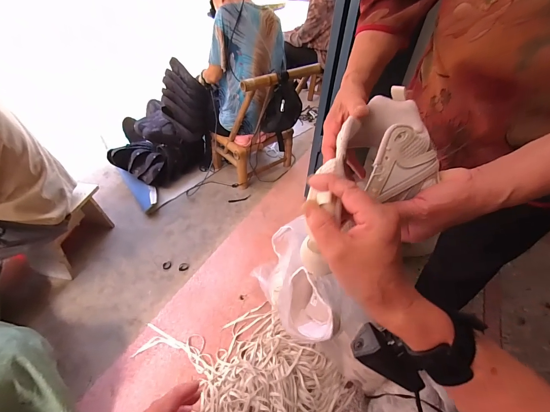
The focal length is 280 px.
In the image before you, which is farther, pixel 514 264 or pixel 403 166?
pixel 514 264

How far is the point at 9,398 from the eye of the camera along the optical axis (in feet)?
2.087

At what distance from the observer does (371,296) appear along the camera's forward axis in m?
0.217

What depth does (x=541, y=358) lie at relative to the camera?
0.999 meters

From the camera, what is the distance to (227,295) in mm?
1073

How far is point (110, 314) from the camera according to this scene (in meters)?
1.014

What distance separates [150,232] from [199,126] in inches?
22.37

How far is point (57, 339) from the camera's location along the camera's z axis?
0.922 m

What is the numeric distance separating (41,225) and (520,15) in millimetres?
1208

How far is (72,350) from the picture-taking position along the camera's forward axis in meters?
0.916

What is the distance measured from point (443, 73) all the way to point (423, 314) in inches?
16.96

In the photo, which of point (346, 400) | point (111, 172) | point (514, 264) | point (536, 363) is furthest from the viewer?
point (111, 172)

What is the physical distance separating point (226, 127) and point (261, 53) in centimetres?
36.1

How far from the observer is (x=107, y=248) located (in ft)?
4.057

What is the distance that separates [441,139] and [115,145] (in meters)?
1.872

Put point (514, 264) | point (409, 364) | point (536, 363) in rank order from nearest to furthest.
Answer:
point (409, 364) → point (536, 363) → point (514, 264)

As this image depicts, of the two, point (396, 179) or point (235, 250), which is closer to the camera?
point (396, 179)

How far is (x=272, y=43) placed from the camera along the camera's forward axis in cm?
124.5

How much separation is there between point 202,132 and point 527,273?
1.673 m

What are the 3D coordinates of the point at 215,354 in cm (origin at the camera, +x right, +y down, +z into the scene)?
(-19.4, 48.3, 92.1)

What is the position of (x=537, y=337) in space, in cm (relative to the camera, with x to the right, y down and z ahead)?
(96.9, 48.8, 104.9)

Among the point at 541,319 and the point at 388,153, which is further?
the point at 541,319

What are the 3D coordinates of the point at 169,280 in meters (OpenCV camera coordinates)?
(-0.418, 0.296, 1.123)
